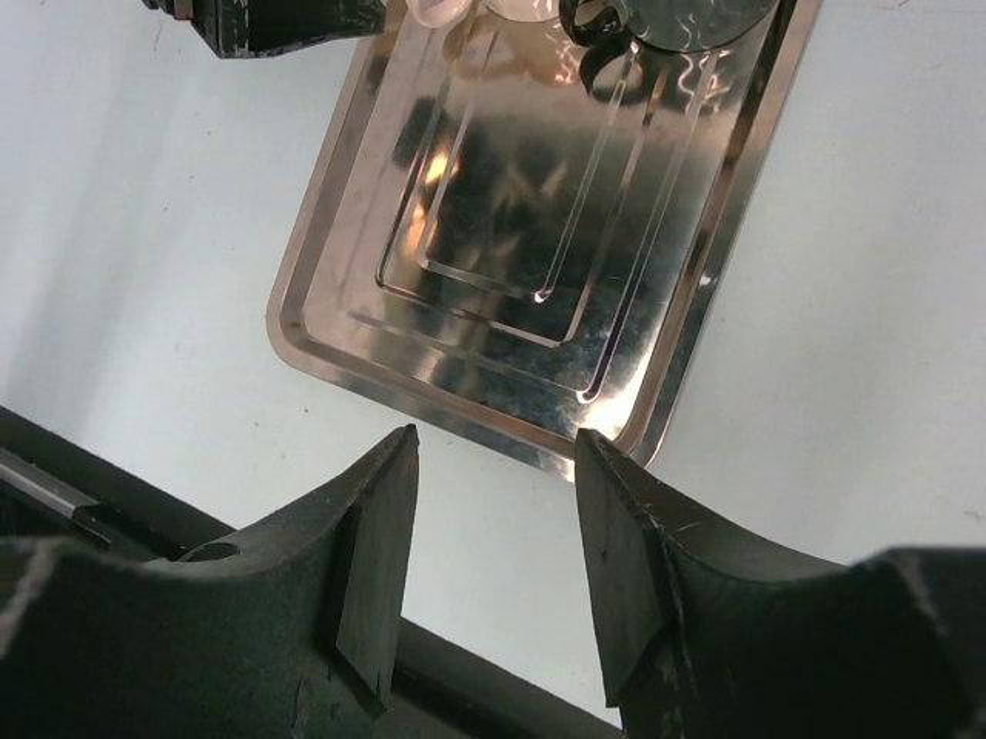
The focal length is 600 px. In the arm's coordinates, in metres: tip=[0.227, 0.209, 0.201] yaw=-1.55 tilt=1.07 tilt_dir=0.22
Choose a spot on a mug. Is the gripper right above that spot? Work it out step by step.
Mug: at (683, 26)
Spot straight below the gripper: (616, 450)
Gap right in the image ≈ 0.047 m
Gap up in the image ≈ 0.212 m
Image right, in the arm's axes = (cos(yaw), sin(yaw)) = (cos(-1.55), sin(-1.55)) = (0.021, -1.000)
Image up, in the arm's axes = (-sin(yaw), cos(yaw)) = (1.000, 0.021)
Move = gap right × image right + gap up × image up = 0.047 × (0.021, -1.000) + 0.212 × (1.000, 0.021) = (0.213, -0.043) m
New position = tip + move = (0.227, 0.209) + (0.213, -0.043) = (0.440, 0.166) m
Distance to move = √(0.213² + (-0.043)²) = 0.217 m
Lined up (within 0.02 m)? 0.217 ≥ 0.02, so no
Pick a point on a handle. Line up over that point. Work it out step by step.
Handle: at (604, 23)
Spot straight below the gripper: (616, 450)
Gap right in the image ≈ 0.007 m
Gap up in the image ≈ 0.231 m
Image right, in the arm's axes = (cos(yaw), sin(yaw)) = (cos(-1.55), sin(-1.55)) = (0.021, -1.000)
Image up, in the arm's axes = (-sin(yaw), cos(yaw)) = (1.000, 0.021)
Move = gap right × image right + gap up × image up = 0.007 × (0.021, -1.000) + 0.231 × (1.000, 0.021) = (0.231, -0.002) m
New position = tip + move = (0.227, 0.209) + (0.231, -0.002) = (0.458, 0.207) m
Distance to move = √(0.231² + (-0.002)²) = 0.231 m
Lined up to begin with (within 0.02 m)? 0.231 ≥ 0.02, so no
